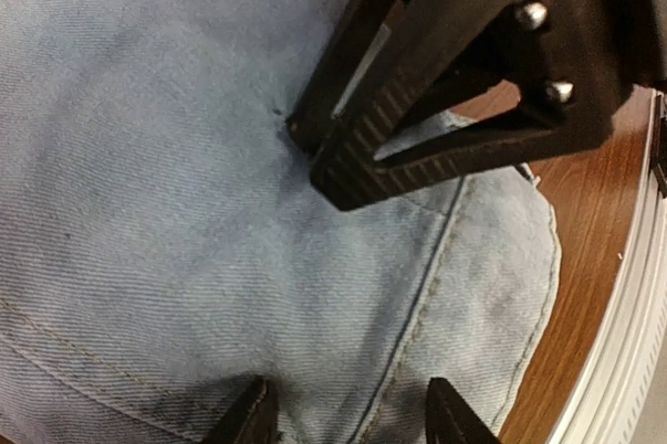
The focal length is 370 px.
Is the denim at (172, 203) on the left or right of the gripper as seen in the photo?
left
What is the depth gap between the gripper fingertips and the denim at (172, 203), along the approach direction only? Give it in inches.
approx. 1.0 inches
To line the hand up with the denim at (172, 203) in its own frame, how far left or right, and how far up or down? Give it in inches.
left: 2.0 inches, up: 1.8 inches
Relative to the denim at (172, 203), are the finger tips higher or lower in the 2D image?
lower
